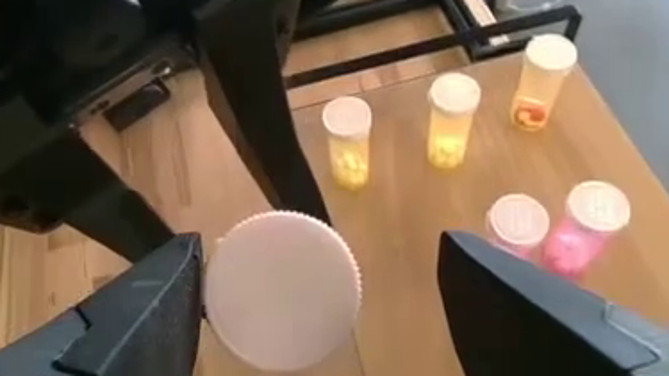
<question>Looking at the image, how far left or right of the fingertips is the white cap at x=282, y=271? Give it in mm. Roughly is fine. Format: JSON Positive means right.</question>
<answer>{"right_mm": -9}</answer>
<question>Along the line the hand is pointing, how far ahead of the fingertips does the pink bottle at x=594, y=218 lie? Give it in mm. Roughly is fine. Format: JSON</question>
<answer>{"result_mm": 141}</answer>
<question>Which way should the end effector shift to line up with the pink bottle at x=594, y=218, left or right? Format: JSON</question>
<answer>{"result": "right"}</answer>
